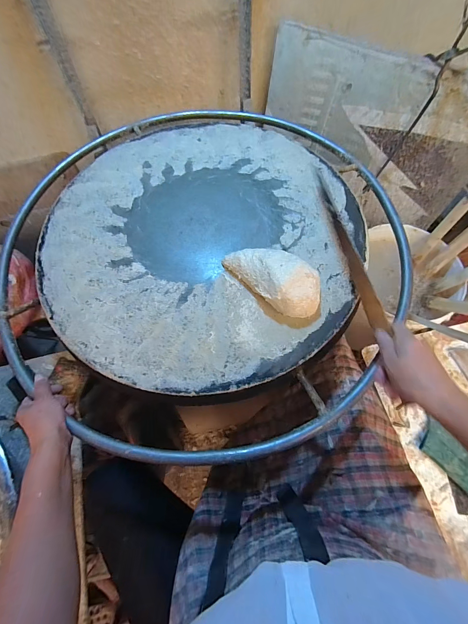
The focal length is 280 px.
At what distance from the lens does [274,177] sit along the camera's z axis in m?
0.608

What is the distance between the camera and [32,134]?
2.553 ft

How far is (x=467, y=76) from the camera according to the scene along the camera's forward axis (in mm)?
625

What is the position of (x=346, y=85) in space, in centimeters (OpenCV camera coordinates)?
(29.3, -59.2, 73.0)

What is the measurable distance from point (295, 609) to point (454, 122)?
95.5 cm

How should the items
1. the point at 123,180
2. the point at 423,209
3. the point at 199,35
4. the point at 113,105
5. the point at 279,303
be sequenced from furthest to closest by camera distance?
the point at 423,209 → the point at 113,105 → the point at 199,35 → the point at 123,180 → the point at 279,303

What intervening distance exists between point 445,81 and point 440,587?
910mm

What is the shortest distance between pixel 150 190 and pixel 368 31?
80.8 centimetres

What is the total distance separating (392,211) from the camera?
0.602 m

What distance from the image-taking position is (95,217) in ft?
1.876

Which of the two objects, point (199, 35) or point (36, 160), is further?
point (36, 160)

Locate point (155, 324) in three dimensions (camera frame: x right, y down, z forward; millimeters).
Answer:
(-134, 20, 479)

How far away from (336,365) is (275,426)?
0.592ft

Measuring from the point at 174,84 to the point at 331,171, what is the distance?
0.534 m

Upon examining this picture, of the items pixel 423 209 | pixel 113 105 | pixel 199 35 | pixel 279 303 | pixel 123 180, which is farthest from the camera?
pixel 423 209

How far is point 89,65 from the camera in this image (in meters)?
0.674

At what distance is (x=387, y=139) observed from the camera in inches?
30.84

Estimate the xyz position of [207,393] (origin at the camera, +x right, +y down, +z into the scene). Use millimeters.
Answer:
(-42, 123, 439)

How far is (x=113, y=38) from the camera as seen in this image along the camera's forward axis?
64.6 centimetres

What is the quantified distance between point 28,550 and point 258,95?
1.098 metres

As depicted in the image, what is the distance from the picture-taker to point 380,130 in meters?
0.773

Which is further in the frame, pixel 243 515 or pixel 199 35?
pixel 199 35

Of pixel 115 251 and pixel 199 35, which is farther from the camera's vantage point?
pixel 199 35
